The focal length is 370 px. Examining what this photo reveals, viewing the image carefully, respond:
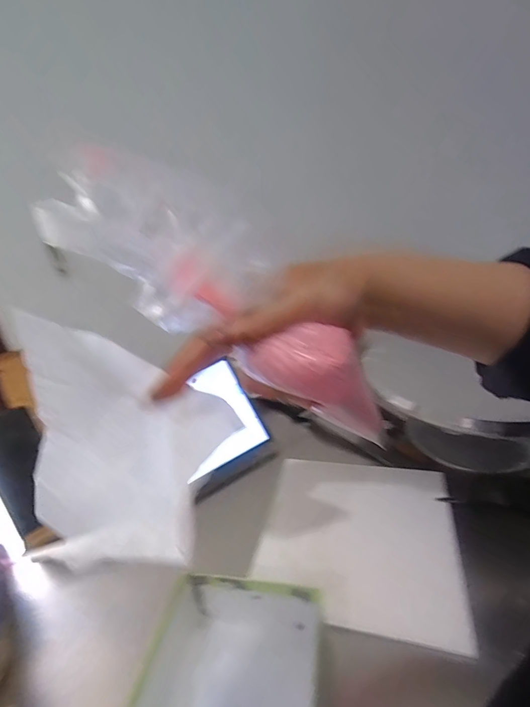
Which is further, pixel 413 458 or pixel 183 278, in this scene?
pixel 413 458

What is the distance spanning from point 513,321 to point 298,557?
318 millimetres

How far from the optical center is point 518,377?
0.328m

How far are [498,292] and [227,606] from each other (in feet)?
1.224

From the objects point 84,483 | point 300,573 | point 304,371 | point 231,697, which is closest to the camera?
point 304,371

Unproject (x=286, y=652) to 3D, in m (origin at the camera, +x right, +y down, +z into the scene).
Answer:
(0.020, 0.267, 0.330)

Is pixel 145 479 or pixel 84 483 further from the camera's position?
pixel 84 483

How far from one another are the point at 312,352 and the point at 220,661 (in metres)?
0.307

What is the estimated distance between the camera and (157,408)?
23.3 centimetres

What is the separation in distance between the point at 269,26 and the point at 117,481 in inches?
15.00

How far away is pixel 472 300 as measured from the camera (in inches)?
10.42

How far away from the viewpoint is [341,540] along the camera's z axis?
426 mm

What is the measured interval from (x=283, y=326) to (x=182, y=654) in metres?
0.331

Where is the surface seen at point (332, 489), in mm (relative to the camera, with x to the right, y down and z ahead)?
(88, 178, 484)

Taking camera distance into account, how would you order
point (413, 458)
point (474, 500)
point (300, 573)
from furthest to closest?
1. point (413, 458)
2. point (474, 500)
3. point (300, 573)

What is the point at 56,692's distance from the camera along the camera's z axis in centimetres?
37.9

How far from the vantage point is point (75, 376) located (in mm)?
246

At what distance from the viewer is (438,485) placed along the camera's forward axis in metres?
0.474

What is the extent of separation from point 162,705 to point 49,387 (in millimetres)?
286

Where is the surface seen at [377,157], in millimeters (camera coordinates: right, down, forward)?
(105, -183, 345)

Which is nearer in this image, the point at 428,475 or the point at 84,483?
the point at 84,483

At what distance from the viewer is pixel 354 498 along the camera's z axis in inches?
18.54

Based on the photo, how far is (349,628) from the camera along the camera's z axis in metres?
0.344
